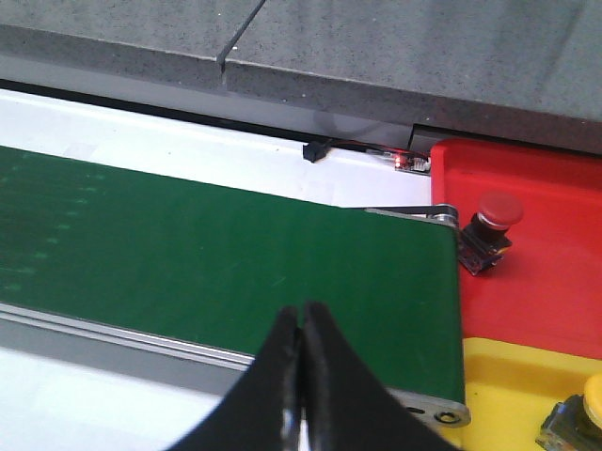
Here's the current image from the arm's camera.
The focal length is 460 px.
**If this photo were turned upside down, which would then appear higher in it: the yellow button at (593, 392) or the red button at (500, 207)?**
the yellow button

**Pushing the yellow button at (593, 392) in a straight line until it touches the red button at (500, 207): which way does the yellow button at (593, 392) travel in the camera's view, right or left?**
left

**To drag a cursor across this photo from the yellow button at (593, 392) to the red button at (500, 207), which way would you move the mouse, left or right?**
left

